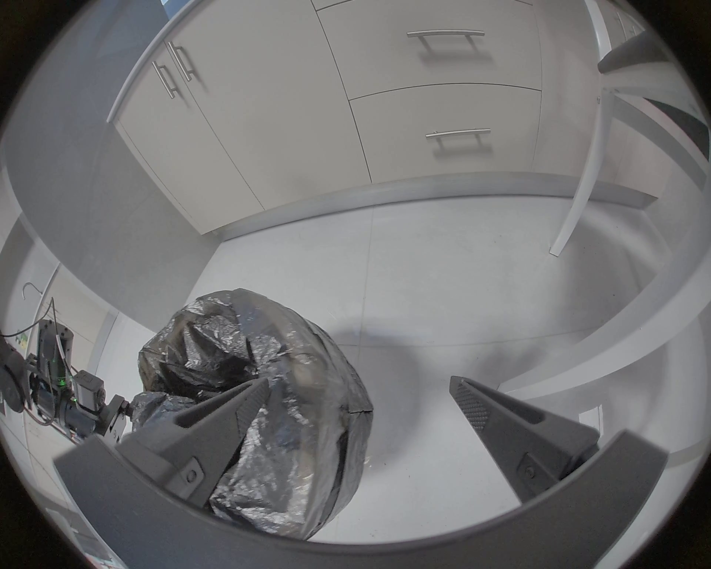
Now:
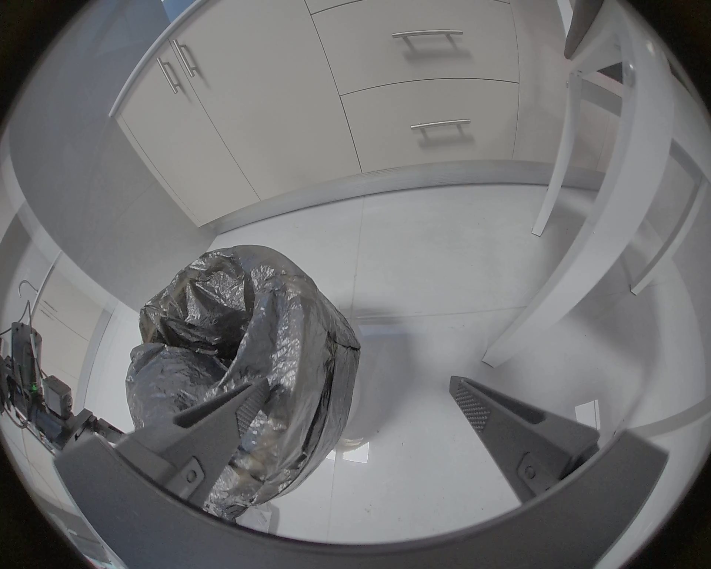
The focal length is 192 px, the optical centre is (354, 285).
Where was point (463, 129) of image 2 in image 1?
[481, 139]
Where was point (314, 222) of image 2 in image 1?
[321, 233]
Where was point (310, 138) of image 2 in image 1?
[316, 146]
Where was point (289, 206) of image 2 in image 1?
[295, 216]
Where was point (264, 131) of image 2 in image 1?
[267, 138]
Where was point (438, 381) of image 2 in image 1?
[448, 416]
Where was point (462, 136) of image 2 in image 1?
[480, 146]
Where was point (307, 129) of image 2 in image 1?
[313, 136]
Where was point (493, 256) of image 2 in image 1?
[510, 280]
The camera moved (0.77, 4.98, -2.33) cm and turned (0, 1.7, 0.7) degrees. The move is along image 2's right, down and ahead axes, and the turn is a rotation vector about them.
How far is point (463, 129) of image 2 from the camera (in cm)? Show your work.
Same point in image 1: (481, 139)
Lens distortion: too large to triangulate
Depth ~ 36.5 cm
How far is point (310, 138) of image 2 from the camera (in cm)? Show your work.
Same point in image 1: (316, 146)
Lens distortion: too large to triangulate
Depth ~ 43.7 cm
